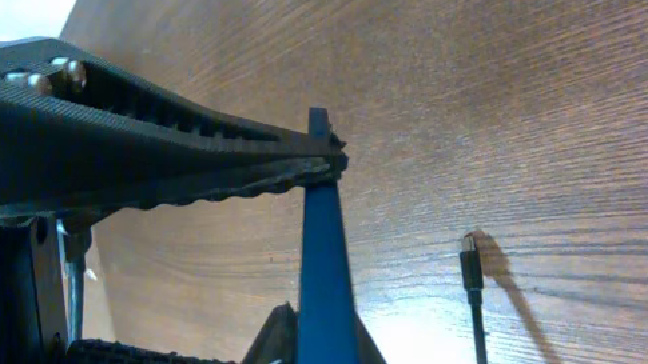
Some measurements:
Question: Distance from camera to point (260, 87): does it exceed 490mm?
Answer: no

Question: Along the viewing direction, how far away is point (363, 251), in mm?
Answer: The camera is 270mm from point (363, 251).

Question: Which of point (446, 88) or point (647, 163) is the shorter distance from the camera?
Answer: Point (647, 163) is in front.

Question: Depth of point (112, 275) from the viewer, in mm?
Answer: Estimated at 714mm.

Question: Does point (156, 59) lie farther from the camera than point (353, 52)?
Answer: yes

